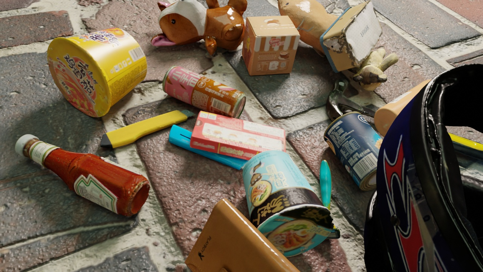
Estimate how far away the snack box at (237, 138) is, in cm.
57.2
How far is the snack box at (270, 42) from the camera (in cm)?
72.2
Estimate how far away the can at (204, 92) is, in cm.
62.9
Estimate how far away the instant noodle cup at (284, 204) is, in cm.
47.6
